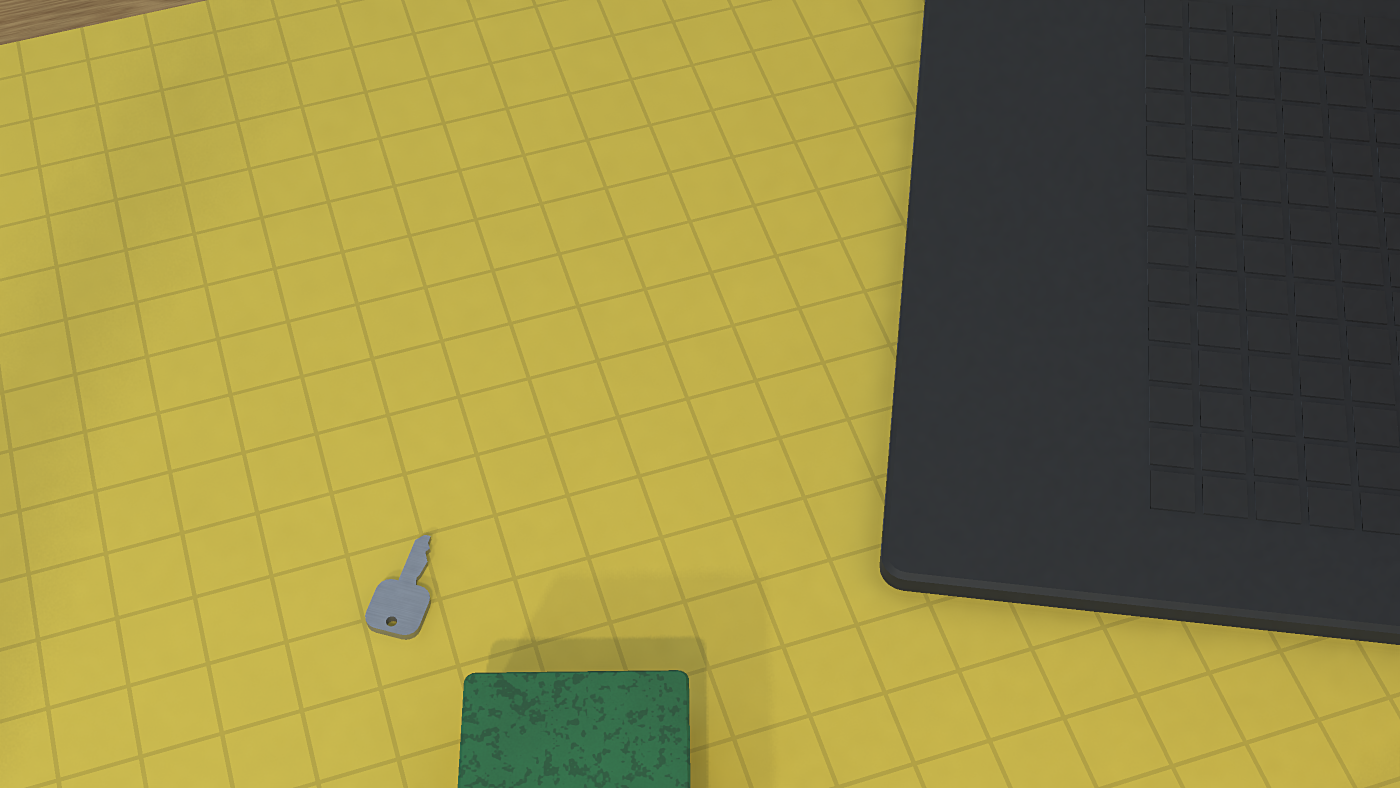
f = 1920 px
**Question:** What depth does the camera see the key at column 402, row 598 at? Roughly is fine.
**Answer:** The camera is 69 cm from the key at column 402, row 598.

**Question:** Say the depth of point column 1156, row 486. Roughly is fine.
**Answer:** It's about 70 cm away.

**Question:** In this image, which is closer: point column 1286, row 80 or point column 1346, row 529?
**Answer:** Point column 1346, row 529 is closest.

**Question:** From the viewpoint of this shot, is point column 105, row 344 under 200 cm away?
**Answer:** Yes

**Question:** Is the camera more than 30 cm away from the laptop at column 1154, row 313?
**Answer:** Yes

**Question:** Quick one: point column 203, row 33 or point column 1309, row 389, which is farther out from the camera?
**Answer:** That would be point column 203, row 33.

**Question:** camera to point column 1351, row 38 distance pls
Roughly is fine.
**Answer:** 83 cm.

